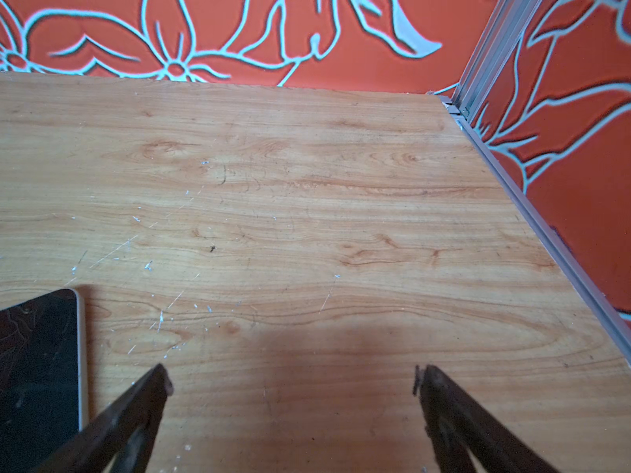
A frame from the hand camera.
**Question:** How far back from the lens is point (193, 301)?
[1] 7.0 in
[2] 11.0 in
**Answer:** 1

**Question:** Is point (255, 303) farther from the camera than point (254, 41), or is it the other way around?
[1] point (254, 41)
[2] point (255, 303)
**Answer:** 1

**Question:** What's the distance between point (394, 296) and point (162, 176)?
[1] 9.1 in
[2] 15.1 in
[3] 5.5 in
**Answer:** 1

